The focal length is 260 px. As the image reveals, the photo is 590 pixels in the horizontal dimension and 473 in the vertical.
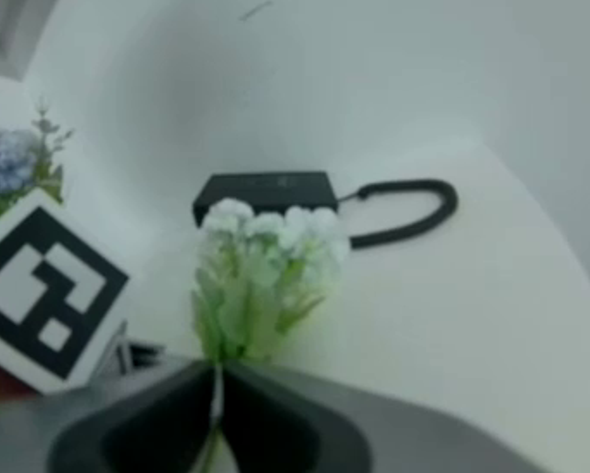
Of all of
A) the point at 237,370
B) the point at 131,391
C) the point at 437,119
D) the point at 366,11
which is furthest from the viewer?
the point at 437,119

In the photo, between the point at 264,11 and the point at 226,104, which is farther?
the point at 226,104

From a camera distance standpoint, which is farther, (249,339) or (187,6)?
(187,6)

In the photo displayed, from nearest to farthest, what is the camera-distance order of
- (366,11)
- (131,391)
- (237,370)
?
(131,391) < (237,370) < (366,11)

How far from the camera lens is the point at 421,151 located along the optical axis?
1.211 ft

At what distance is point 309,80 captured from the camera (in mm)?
336

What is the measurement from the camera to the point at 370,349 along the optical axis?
0.196 metres

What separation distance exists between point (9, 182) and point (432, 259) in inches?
13.17

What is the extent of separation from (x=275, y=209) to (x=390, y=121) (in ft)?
0.665

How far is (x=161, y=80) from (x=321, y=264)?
0.397 m

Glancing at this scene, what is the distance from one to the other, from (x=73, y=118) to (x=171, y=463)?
68.3cm

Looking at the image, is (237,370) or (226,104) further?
(226,104)

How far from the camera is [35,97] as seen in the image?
1.296 feet

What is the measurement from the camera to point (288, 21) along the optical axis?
29.0 cm

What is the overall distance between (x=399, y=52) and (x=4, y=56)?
888mm

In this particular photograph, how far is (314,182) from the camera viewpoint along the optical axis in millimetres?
383

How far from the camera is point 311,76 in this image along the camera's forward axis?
1.094ft

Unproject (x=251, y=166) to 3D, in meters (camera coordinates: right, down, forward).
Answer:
(-0.072, -0.121, 0.437)

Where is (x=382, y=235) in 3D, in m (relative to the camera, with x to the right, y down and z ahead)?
(0.090, -0.001, 0.278)

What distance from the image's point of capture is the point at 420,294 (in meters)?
0.218

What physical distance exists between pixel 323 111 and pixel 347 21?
0.403 ft

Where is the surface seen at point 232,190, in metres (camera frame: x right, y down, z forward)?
(-0.086, -0.065, 0.357)

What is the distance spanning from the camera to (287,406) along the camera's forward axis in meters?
0.071
